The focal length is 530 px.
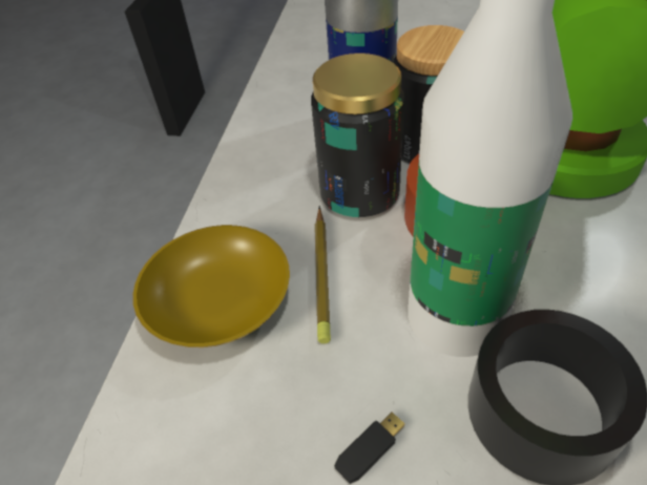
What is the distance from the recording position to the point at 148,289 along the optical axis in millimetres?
430

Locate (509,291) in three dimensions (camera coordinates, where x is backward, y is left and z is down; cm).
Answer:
(-34.0, -12.0, 3.1)

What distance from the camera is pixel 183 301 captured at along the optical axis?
43.6cm

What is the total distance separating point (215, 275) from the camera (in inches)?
17.83

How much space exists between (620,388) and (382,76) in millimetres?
277

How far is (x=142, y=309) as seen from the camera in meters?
0.411

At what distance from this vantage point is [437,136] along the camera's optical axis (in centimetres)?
26.9

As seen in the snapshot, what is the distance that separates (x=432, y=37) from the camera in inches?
18.99

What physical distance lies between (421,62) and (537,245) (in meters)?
0.186

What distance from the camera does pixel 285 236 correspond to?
484mm

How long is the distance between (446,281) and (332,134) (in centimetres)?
16.2

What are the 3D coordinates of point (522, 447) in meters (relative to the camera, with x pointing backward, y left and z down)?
(-0.303, -0.115, 0.118)

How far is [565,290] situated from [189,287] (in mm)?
306

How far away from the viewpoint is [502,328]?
346mm

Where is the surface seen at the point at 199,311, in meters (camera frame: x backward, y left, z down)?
(-0.429, 0.099, 0.055)

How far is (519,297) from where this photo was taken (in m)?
0.419

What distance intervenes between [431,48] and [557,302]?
9.52 inches
